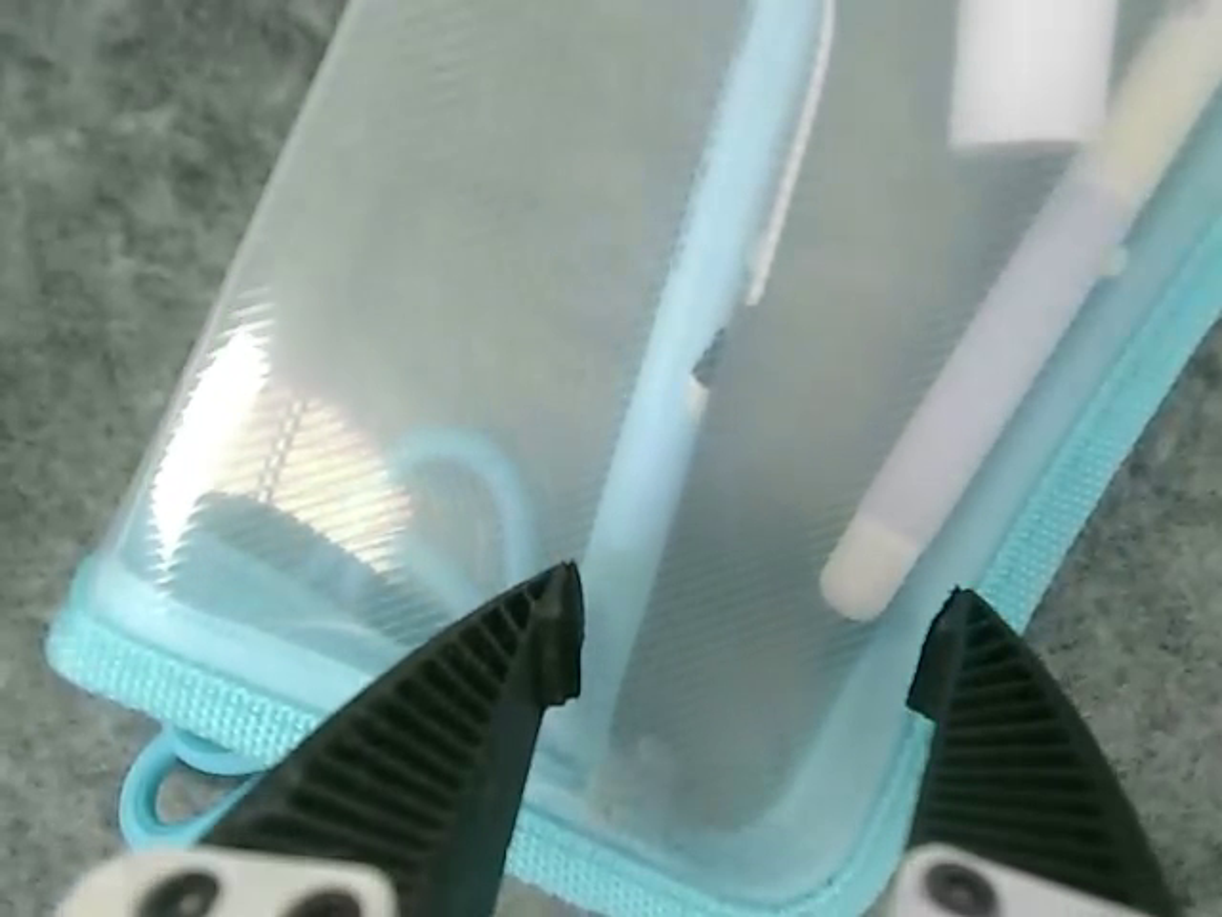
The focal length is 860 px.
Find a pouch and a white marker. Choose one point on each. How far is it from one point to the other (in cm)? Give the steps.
Pouch: pixel (440, 325), depth ≈ 13.3 cm
White marker: pixel (991, 383), depth ≈ 14.0 cm
Gap across the image ≈ 8.8 cm
Depth gap = 14.0 - 13.3 = 0.7 cm
Distance = √(gap across the image² + depth gap²) = √(8.8² + 0.7²) = 8.8 cm
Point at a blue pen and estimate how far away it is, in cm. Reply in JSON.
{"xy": [667, 419], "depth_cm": 13.8}
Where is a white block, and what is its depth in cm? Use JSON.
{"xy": [1033, 67], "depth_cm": 13.0}
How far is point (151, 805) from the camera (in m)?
0.148
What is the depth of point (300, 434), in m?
0.135
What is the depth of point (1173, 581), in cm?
15.1
